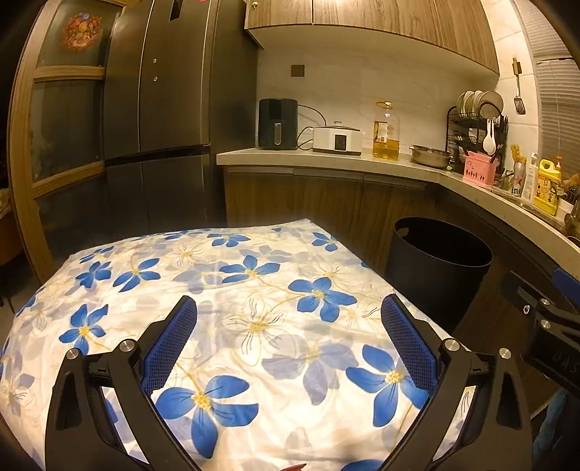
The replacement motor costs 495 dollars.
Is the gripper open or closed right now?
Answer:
Open
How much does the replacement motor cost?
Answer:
The replacement motor costs 495 dollars.
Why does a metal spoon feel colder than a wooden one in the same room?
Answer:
Metal conducts heat away from your hand faster than wood does.
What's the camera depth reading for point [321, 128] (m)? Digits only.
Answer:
1.056
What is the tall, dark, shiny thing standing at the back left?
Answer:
A refrigerator
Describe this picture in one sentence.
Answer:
A kitchen with a table under a blue-and-white floral cloth, a tall dark fridge, and a wooden counter holding appliances and dishes, with gripper fingers in the foreground.
